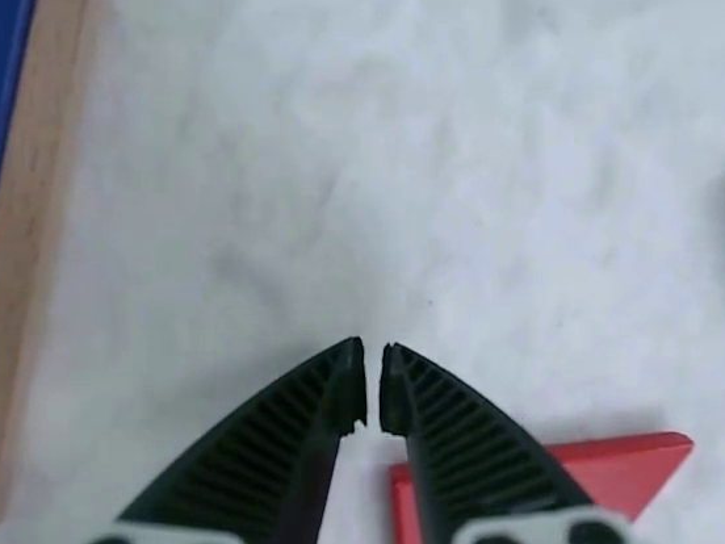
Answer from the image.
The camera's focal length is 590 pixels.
From the viewpoint of this photo, the red triangle near (595, 476) is 12.3 cm away.
The estimated depth of the point at (470, 65) from the camera is 12.4 cm.
The point at (99, 251) lies at roughly 12.3 cm from the camera.
Measured in 3D, the distance from the point at (470, 65) to the red triangle near (595, 476) is 9.1 cm.
